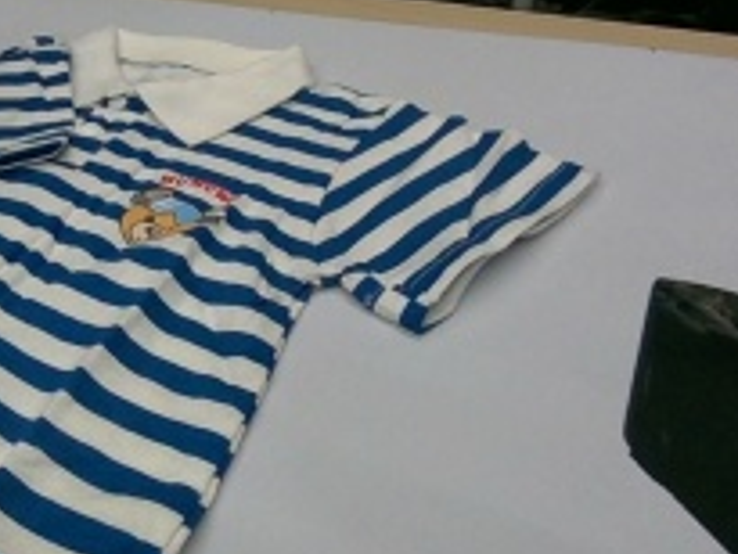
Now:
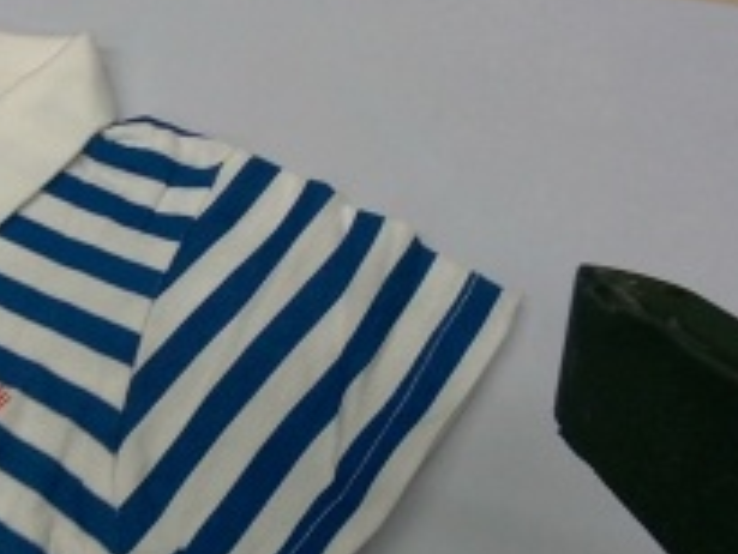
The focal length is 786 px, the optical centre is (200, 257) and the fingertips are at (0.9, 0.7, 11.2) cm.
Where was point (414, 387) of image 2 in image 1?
[524, 205]
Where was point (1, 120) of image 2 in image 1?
[239, 79]
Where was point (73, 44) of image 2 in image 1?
[289, 49]
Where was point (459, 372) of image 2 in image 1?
[555, 199]
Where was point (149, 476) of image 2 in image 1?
[338, 234]
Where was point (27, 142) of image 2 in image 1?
[256, 89]
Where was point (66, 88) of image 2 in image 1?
[284, 66]
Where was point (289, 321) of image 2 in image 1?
[435, 176]
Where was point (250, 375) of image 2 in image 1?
[408, 197]
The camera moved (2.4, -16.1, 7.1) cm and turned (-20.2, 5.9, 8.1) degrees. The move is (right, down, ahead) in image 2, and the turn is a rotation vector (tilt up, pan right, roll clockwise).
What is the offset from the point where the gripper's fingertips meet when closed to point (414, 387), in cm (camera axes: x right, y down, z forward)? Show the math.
In image 1: (524, 205)
Lens distortion: small
With the camera's turn undone = (524, 205) rotated by (20.2, -5.9, -8.1) degrees = (428, -129)
Disparity in y = -129 − 387 = -516 px
Pixels from centre = -129 − 257 = -386 px
Depth = (focal length × move down − pixels from centre × move ahead) / disparity = (786 × (-16.1) − (-386) × 7.1) / (-516) = (-12654.6 − (-2740.6)) / (-516) = -9914 / (-516) = 19.2 cm
Right of the camera = (x − centre x) × depth / focal length = (414 − 200) × 19.2 / 786 = 5.2 cm
Down from the camera = (y − centre y) × depth / focal length = (387 − 257) × 19.2 / 786 = 3.2 cm
From the fingertips = (right, down, depth) − fingertips = (5.2, 3.2, 19.2) − (0.9, 0.7, 11.2) = (4.3, 2.5, 8.0) cm
Is that point where the fingertips would close? no
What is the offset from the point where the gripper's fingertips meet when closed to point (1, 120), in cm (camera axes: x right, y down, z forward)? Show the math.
In image 1: (239, 79)
Lens distortion: small
With the camera's turn undone = (239, 79) rotated by (20.2, -5.9, -8.1) degrees = (105, -251)
Disparity in y = -251 − 120 = -371 px
Pixels from centre = -251 − 257 = -508 px
Depth = (focal length × move down − pixels from centre × move ahead) / disparity = (786 × (-16.1) − (-508) × 7.1) / (-371) = (-12654.6 − (-3606.8)) / (-371) = -9047.8 / (-371) = 24.4 cm
Right of the camera = (x − centre x) × depth / focal length = (1 − 200) × 24.4 / 786 = -6.2 cm
Down from the camera = (y − centre y) × depth / focal length = (120 − 257) × 24.4 / 786 = -4.3 cm
From the fingertips = (right, down, depth) − fingertips = (-6.2, -4.3, 24.4) − (0.9, 0.7, 11.2) = (-7.1, -5.0, 13.2) cm
Is that point where the fingertips would close? no
